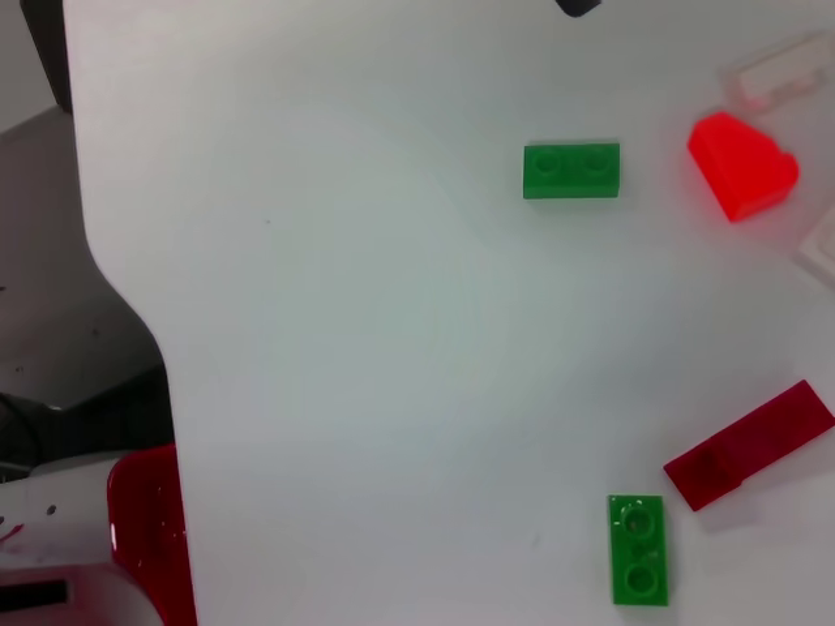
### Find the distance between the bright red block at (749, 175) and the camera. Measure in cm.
24.7

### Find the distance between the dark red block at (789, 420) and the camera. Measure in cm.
23.6

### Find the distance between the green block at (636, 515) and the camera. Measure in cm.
23.7

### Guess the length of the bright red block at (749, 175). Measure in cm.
3.4

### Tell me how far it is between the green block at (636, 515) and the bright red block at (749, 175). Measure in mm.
110

